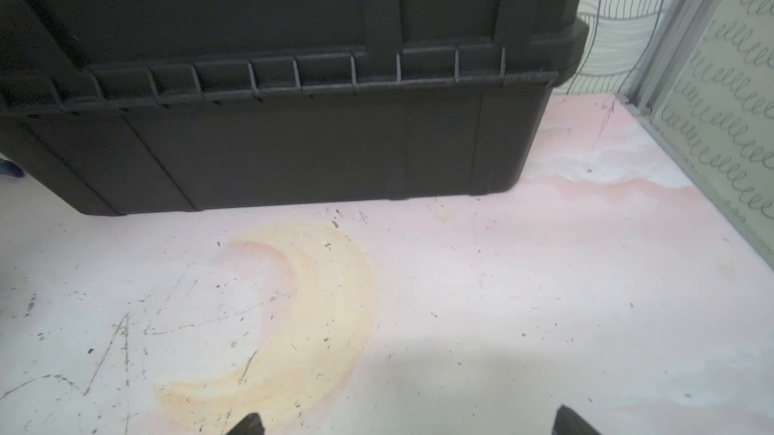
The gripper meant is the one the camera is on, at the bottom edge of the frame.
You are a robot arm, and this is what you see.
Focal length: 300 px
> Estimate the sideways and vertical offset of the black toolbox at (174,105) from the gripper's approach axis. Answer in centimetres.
left 14.3 centimetres; up 8.5 centimetres
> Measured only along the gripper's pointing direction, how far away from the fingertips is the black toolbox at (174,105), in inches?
5.4 inches
